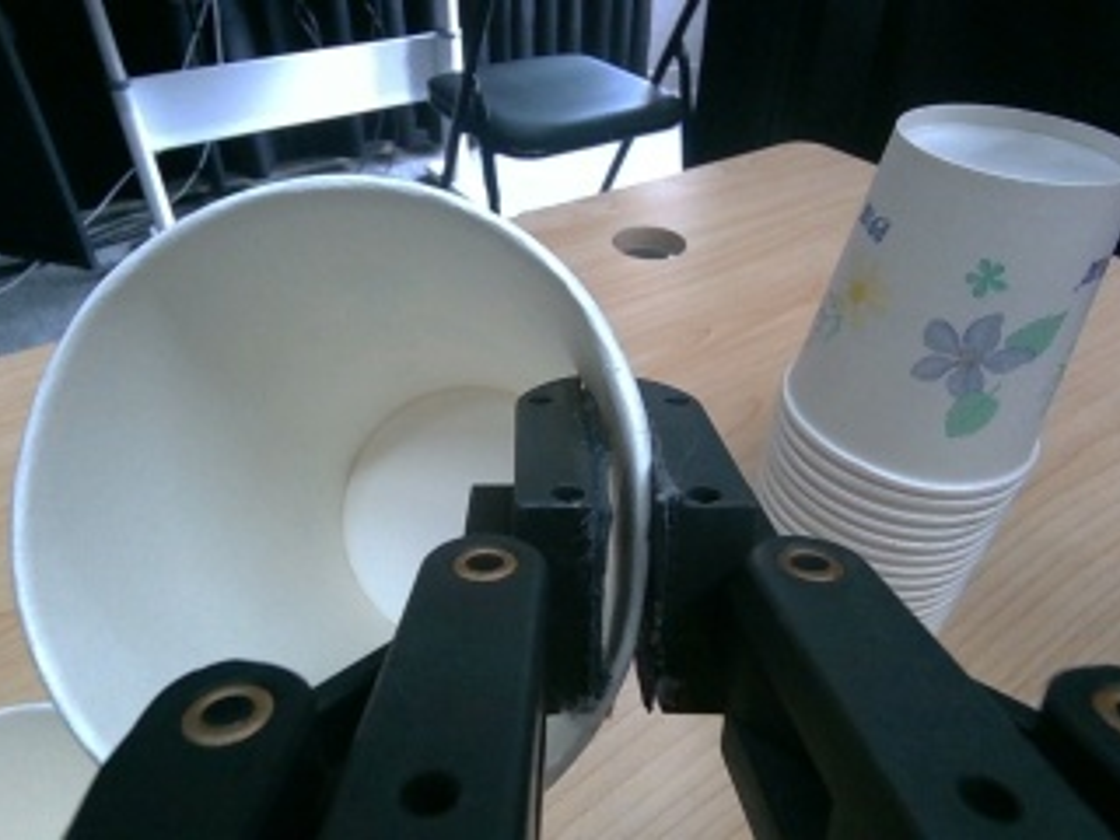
depth reading for the white paper cup at pixel (x=306, y=348) (inches) = 5.7
the top cup at pixel (x=932, y=362) length (inches) = 3.7
